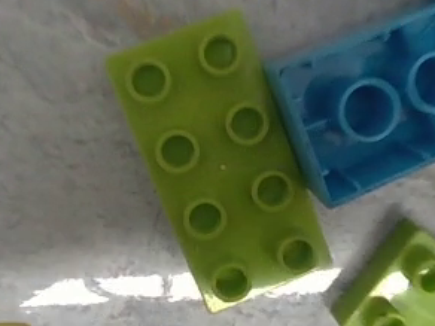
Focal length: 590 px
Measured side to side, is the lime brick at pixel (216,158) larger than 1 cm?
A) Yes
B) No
A) Yes
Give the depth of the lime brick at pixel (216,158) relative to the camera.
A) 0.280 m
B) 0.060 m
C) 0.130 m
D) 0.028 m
C) 0.130 m
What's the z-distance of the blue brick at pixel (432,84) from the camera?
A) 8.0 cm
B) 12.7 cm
B) 12.7 cm
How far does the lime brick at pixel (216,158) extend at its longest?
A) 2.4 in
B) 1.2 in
A) 2.4 in
